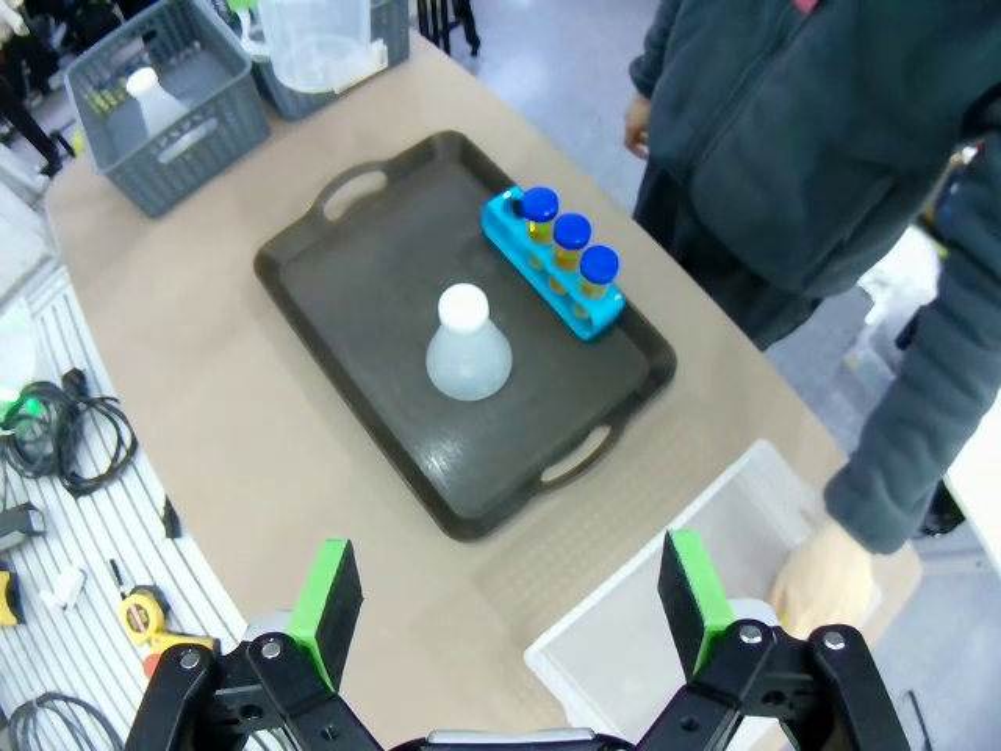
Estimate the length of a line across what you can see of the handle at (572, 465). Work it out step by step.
Real size ≈ 10.0 cm
Edge pixels: (543, 490), (623, 423)
Size in the image = √((623 - 543)² + (490 - 423)²) = 104 px
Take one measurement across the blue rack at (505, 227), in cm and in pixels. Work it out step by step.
Real size ≈ 17.5 cm
Edge pixels: (489, 201), (610, 324)
Size in the image = √((610 - 489)² + (324 - 201)²) = 173 px
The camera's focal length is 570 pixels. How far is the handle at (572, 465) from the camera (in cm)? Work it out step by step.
Distance = focal length × real size / size in the image = 570 × 10.0 / 104 = 54.8 cm
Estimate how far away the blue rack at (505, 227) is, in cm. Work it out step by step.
Distance = focal length × real size / size in the image = 570 × 17.5 / 173 = 57.7 cm
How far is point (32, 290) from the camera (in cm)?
151.7
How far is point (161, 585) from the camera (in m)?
0.623
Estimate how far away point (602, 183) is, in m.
1.700
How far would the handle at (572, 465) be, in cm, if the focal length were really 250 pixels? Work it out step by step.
Distance = focal length × real size / size in the image = 250 × 10.0 / 104 = 24.0 cm
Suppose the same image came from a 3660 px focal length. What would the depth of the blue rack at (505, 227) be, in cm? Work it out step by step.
Distance = focal length × real size / size in the image = 3660 × 17.5 / 173 = 370.2 cm
